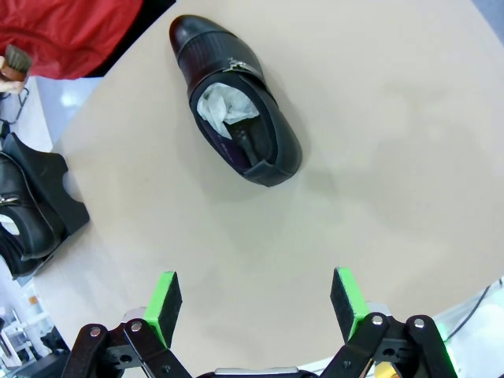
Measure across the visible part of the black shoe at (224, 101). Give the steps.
True size: about 8.6 cm
Endpoints: (194, 117), (265, 82)
Size in the image = sqrt((265 - 194)^2 + (117 - 82)^2) = 79 px
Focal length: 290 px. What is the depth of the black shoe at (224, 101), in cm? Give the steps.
Depth = focal length * true size / size in the image = 290 * 8.6 / 79 = 31.6 cm
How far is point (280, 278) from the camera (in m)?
0.385
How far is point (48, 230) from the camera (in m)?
0.416
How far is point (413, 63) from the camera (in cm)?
27.9
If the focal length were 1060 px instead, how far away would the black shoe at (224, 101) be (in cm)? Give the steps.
Depth = focal length * true size / size in the image = 1060 * 8.6 / 79 = 115.4 cm
